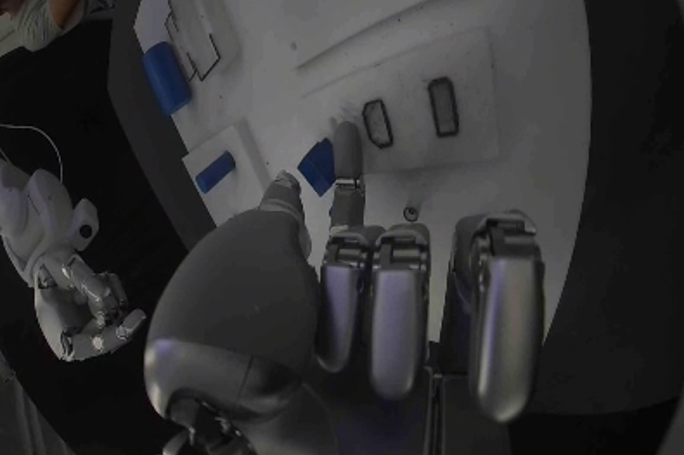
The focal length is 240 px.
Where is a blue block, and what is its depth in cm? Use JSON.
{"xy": [161, 64], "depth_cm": 20.1}
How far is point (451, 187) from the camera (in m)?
0.128
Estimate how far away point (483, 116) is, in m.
0.091
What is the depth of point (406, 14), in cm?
9.6
